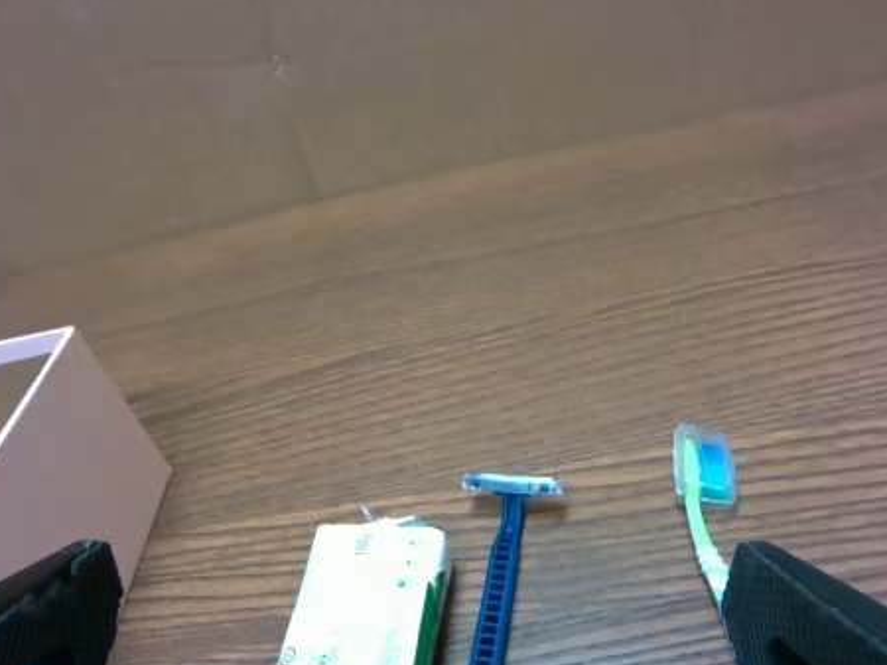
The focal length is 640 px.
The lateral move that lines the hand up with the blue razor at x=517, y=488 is 0.05 m right.
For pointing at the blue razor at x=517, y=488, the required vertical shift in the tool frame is down.
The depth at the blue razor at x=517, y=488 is 0.28 m.
